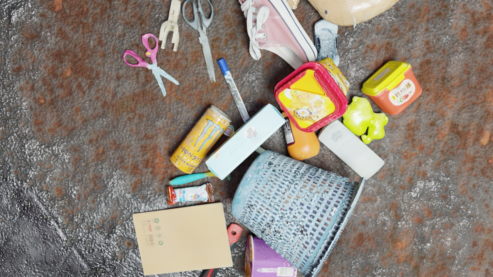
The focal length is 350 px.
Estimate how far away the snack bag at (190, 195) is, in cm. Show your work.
Edges: (167, 195), (212, 192)
True span across the view ≈ 9.9 cm
Span in pixels = √((212 − 167)² + (195 − 192)²) = 45 px
Depth = focal length × true span ÷ span in pixels = 350 × 9.9 ÷ 45 = 77.0 cm
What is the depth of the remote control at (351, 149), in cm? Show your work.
Edges: (324, 126), (376, 172)
True span across the view ≈ 14.6 cm
Span in pixels = √((376 − 324)² + (172 − 126)²) = 69 px
Depth = focal length × true span ÷ span in pixels = 350 × 14.6 ÷ 69 = 74.1 cm
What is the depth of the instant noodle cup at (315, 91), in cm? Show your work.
Edges: (284, 112), (340, 70)
True span across the view ≈ 13.4 cm
Span in pixels = √((340 − 284)² + (112 − 70)²) = 70 px
Depth = focal length × true span ÷ span in pixels = 350 × 13.4 ÷ 70 = 67.0 cm
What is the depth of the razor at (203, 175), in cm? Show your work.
Edges: (170, 181), (230, 175)
True span across the view ≈ 13.1 cm
Span in pixels = √((230 − 170)² + (181 − 175)²) = 60 px
Depth = focal length × true span ÷ span in pixels = 350 × 13.1 ÷ 60 = 76.4 cm
